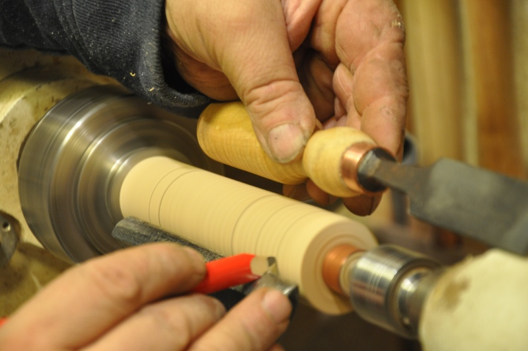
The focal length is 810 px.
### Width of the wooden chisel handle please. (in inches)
1.3 in

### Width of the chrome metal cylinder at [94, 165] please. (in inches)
3.9 in

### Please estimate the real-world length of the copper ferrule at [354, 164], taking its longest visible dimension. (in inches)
About 0.8 in.

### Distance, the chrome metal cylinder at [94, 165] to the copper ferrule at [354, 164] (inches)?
~6.9 in

